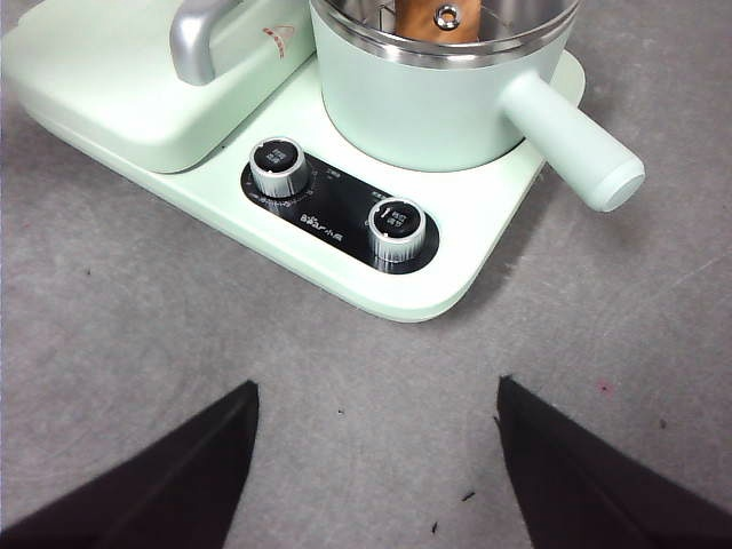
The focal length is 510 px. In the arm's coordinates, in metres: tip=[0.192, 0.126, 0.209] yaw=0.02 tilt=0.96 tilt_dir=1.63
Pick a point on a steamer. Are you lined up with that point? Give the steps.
Steamer: pixel (423, 103)
Spot straight below the gripper: (393, 522)
Gap right in the image ≈ 0.021 m
Gap up in the image ≈ 0.193 m
Image right, in the arm's axes = (cos(yaw), sin(yaw)) = (cos(0.02), sin(0.02)) = (1.000, 0.020)
Image up, in the arm's axes = (-sin(yaw), cos(yaw)) = (-0.020, 1.000)
Move = gap right × image right + gap up × image up = 0.021 × (1.000, 0.020) + 0.193 × (-0.020, 1.000) = (0.017, 0.193) m
Goal = tip + move = (0.192, 0.126) + (0.017, 0.193) = (0.209, 0.319) m
Distance to move = √(0.017² + 0.193²) = 0.194 m
Lined up (within 0.02 m)? 0.194 ≥ 0.02, so no
